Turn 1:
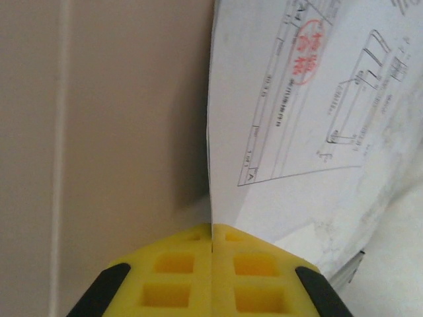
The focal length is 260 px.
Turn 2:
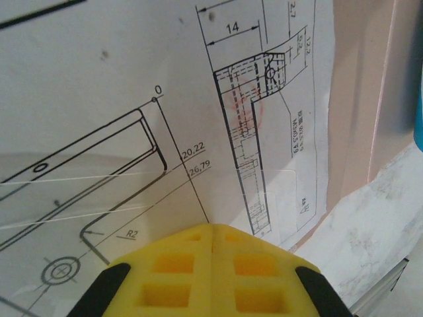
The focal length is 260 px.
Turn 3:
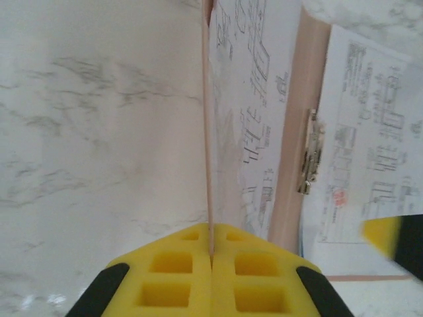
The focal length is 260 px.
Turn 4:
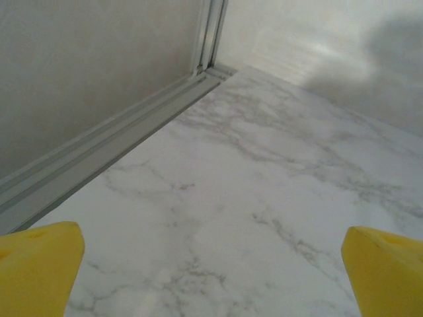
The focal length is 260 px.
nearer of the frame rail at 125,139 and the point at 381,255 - the point at 381,255
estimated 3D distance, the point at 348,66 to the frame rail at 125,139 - 37.3 centimeters
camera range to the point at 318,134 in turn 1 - 13.7 centimeters
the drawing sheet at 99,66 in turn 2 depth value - 5.2 centimeters
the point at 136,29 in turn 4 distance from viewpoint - 33.6 centimeters
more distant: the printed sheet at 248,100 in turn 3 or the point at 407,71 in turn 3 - the point at 407,71 in turn 3
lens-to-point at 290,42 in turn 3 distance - 28.5 centimeters
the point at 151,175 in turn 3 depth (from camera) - 24.3 centimeters
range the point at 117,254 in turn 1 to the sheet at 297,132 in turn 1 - 9.1 centimeters
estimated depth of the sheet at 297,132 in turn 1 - 12.0 centimeters
